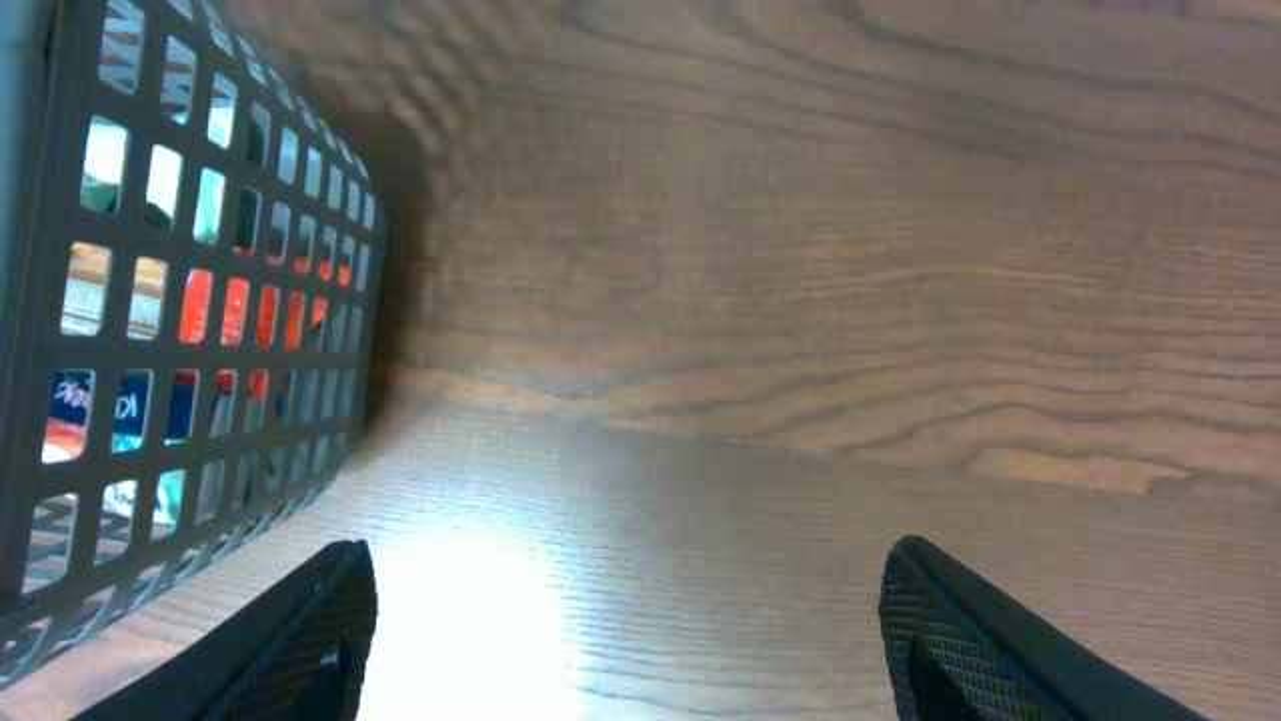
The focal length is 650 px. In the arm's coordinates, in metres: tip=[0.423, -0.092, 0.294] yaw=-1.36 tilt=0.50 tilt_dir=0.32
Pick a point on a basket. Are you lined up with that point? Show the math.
Basket: pixel (193, 209)
Going straight down, the gripper lands at: (666, 448)
Offset right in the image ~ -0.155 m
Offset up in the image ~ 0.091 m
Image right, in the arm's axes = (cos(yaw), sin(yaw)) = (cos(-1.36), sin(-1.36)) = (0.209, -0.978)
Image up, in the arm's axes = (-sin(yaw), cos(yaw)) = (0.978, 0.209)
Move = offset right * image right + offset up * image up = -0.155 * (0.209, -0.978) + 0.091 * (0.978, 0.209) = (0.057, 0.171) m
Target = tip + move = (0.423, -0.092) + (0.057, 0.171) = (0.480, 0.079) m
Length of the move = sqrt(0.057**2 + 0.171**2) = 0.180 m
Lined up (within 0.02 m)? 0.180 >= 0.02, so no
